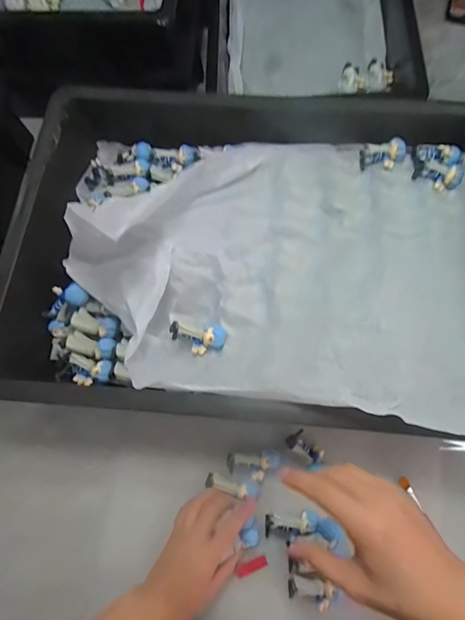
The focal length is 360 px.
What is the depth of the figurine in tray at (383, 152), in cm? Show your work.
Opposite edges: (359, 161), (407, 149)
Real size ≈ 6.9 cm
Size in pixels = sqrt((407 - 359)^2 + (161 - 149)^2) = 49 px
Distance = focal length * real size / size in pixels = 360 * 6.9 / 49 = 50.7 cm
